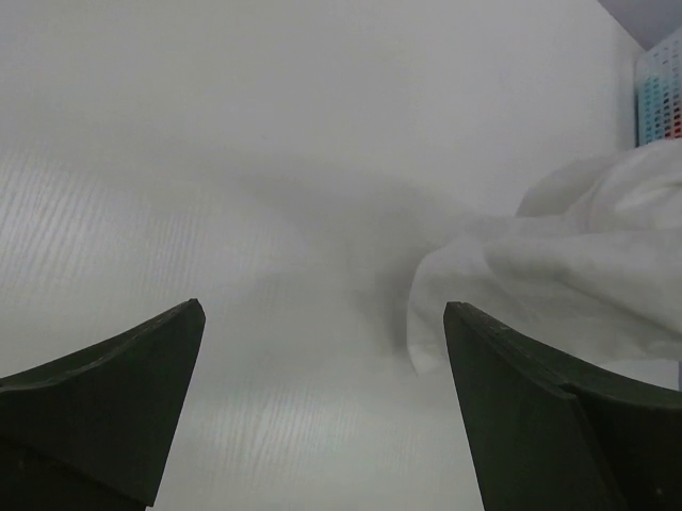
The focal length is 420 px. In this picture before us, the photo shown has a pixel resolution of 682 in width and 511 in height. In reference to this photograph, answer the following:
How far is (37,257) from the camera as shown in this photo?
23.2cm

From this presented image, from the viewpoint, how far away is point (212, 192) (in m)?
0.288

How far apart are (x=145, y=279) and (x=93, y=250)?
3.4 cm

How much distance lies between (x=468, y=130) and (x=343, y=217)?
7.42 inches

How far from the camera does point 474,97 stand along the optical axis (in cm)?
44.5

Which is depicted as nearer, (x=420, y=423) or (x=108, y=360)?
(x=108, y=360)

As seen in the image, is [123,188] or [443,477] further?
[443,477]

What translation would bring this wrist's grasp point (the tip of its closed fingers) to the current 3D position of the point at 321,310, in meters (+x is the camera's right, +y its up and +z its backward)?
(-0.011, -0.020, -0.176)

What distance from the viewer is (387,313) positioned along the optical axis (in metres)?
0.360

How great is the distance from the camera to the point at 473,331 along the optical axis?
0.126m

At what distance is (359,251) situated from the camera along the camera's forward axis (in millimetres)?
349

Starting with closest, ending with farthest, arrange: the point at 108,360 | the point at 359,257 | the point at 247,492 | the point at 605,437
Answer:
the point at 605,437 → the point at 108,360 → the point at 247,492 → the point at 359,257

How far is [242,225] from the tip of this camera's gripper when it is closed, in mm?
168

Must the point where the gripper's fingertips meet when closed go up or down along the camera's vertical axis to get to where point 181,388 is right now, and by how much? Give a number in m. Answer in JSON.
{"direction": "down", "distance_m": 0.022}

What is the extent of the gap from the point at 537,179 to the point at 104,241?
17.95 inches

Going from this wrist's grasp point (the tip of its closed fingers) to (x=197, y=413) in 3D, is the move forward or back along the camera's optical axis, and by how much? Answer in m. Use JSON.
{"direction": "forward", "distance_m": 0.121}

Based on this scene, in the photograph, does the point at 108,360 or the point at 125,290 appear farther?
the point at 125,290

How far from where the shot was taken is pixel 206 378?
0.903 feet

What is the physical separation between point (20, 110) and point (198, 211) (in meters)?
0.110

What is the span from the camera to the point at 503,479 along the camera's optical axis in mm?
103

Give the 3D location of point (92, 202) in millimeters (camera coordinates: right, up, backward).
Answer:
(-151, 35, -248)

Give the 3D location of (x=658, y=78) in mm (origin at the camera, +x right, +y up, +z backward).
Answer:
(480, 279, -631)

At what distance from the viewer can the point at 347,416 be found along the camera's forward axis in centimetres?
33.1

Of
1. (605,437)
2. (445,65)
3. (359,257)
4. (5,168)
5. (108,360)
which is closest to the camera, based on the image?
(605,437)

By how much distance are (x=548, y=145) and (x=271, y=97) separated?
0.367 meters

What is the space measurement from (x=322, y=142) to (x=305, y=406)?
0.207m

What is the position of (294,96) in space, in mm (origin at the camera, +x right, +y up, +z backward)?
(-39, 130, -328)
